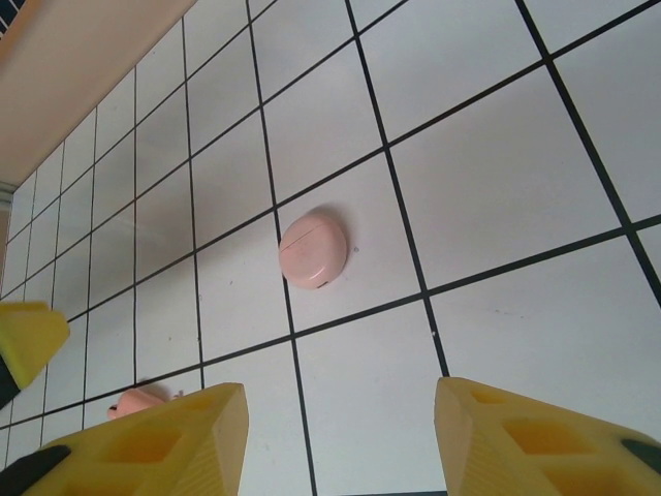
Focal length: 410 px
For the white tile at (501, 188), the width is 3.7in.
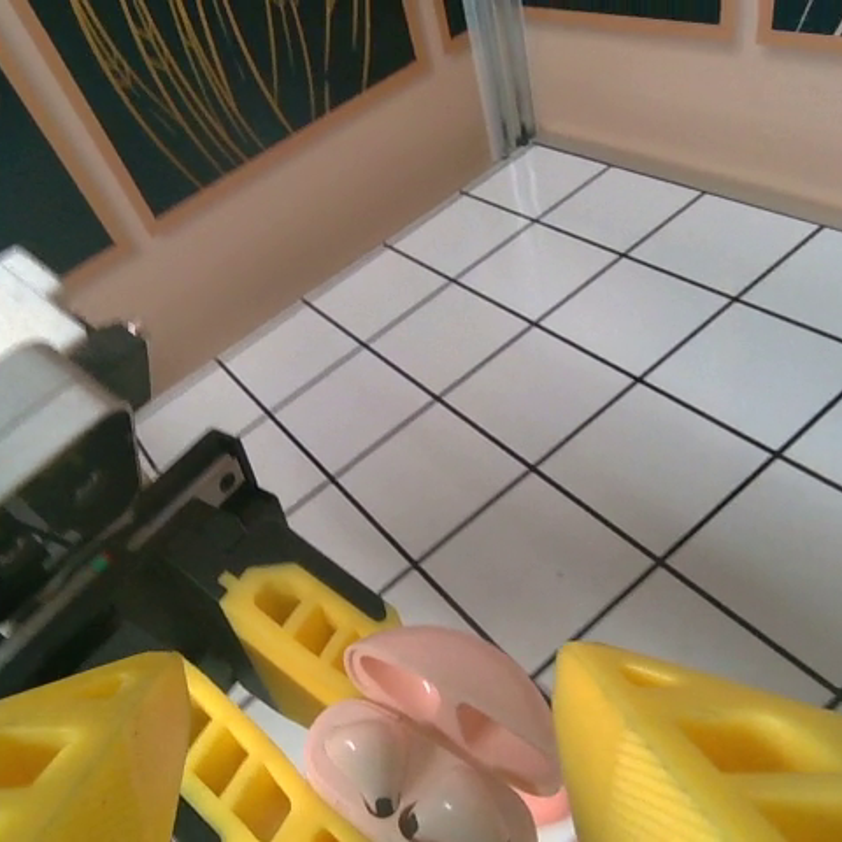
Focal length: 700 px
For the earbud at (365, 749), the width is 0.5in.
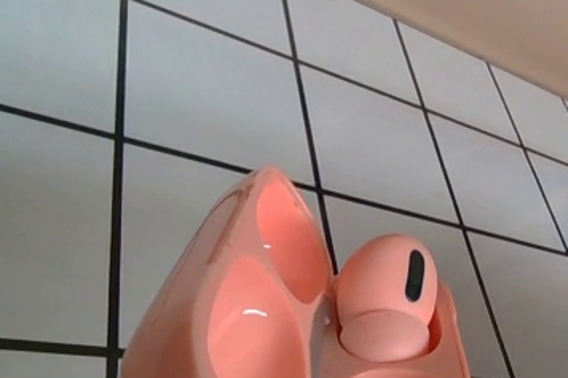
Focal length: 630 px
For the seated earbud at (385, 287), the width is 0.6in.
